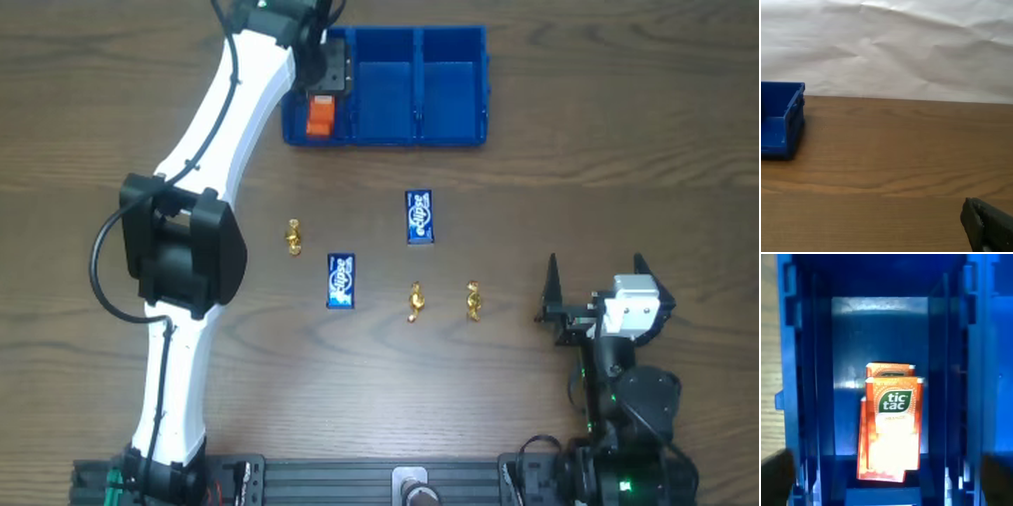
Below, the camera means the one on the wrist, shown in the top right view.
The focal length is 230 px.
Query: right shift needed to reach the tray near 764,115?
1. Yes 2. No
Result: 2
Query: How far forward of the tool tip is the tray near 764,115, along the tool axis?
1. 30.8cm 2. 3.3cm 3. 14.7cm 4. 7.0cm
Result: 1
